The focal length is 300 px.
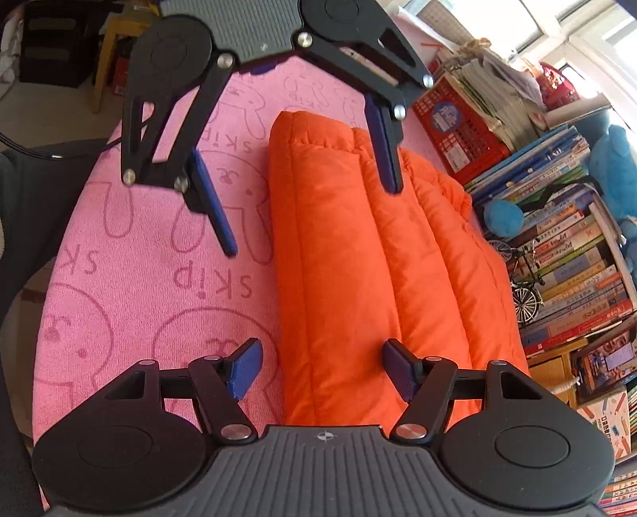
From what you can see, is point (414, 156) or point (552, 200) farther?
point (552, 200)

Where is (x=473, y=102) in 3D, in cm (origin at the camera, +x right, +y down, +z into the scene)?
(28.2, -32.8, 44.8)

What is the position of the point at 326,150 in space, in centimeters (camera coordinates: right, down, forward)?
(0.1, -9.8, 22.2)

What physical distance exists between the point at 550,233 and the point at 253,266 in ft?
1.71

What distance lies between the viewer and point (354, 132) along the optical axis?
0.25 metres

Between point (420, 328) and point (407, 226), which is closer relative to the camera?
point (420, 328)

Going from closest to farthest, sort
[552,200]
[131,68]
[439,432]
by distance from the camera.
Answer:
[439,432], [131,68], [552,200]

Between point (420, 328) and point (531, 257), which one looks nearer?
point (420, 328)

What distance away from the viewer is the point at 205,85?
0.310 ft

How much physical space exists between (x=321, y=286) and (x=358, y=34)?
5.14 inches

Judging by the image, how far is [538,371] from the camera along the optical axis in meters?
0.39

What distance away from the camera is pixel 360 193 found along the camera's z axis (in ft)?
0.68

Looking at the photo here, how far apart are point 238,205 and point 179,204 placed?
0.05 m

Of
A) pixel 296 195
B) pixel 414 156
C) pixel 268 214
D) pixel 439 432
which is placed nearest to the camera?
pixel 439 432

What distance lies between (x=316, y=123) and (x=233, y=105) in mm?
97

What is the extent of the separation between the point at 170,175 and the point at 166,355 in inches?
3.75

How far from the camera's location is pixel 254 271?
200 millimetres

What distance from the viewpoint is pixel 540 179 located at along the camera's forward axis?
42.5 cm

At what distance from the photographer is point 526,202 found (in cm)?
45.3

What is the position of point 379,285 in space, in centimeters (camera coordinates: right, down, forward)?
(3.1, 0.6, 16.8)

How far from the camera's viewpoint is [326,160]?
21.4 centimetres

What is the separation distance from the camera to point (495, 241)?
486 mm

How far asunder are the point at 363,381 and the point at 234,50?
0.16 metres
